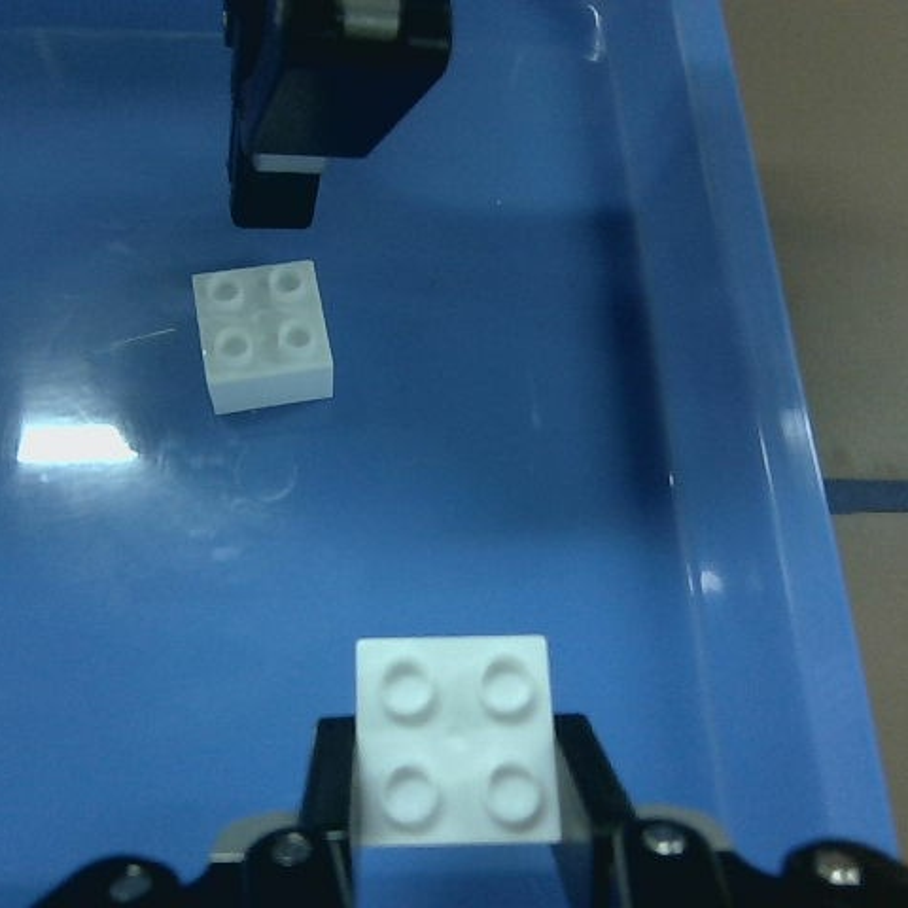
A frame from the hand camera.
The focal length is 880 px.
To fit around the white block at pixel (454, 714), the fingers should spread 3cm.
